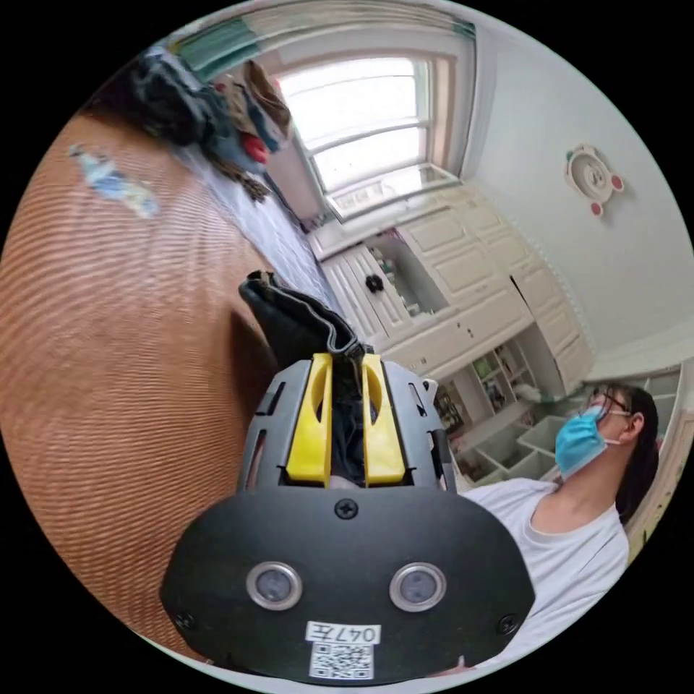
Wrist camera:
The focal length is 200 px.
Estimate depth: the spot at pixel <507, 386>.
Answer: Roughly 247.5cm.
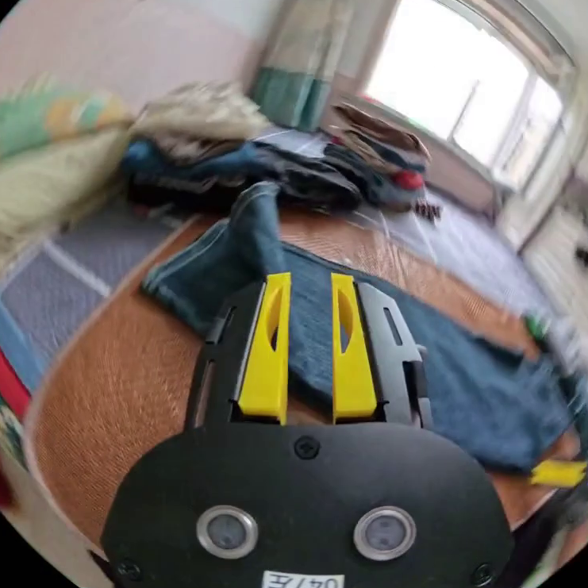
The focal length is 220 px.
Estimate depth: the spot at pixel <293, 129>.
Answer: Roughly 177.2cm.
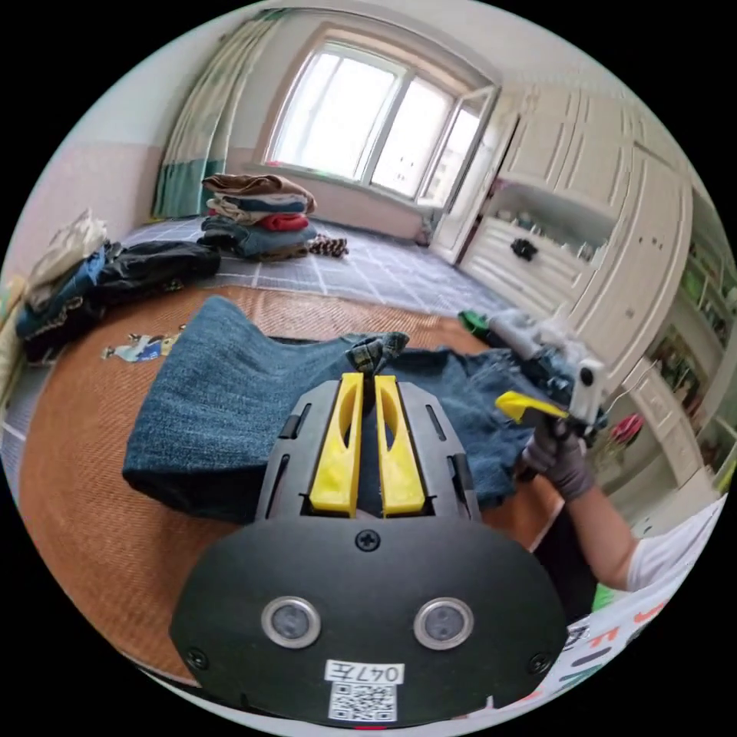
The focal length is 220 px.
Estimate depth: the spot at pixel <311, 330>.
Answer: Roughly 54.0cm.
